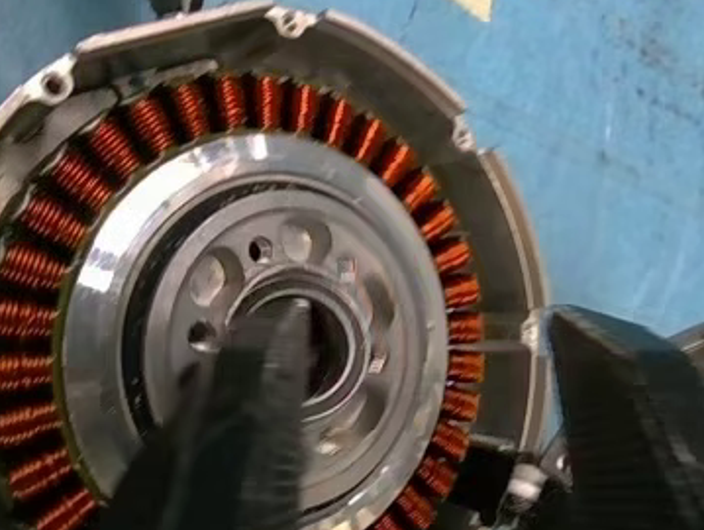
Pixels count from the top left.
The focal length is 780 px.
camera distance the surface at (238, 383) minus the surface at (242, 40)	-3.2 cm
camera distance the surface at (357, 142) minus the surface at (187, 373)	2.3 cm
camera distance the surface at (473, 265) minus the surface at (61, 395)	3.7 cm
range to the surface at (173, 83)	10.2 cm
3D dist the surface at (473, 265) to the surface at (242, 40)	5.3 cm
